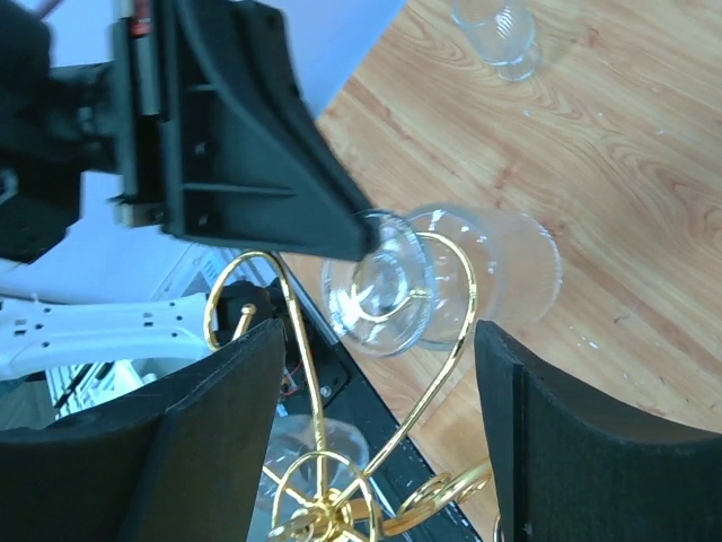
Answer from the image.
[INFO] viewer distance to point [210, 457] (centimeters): 9.4
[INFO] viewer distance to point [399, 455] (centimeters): 53.4
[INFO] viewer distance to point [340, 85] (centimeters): 79.1
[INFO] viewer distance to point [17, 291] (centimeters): 75.2
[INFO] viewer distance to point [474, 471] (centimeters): 31.4
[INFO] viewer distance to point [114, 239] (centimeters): 78.1
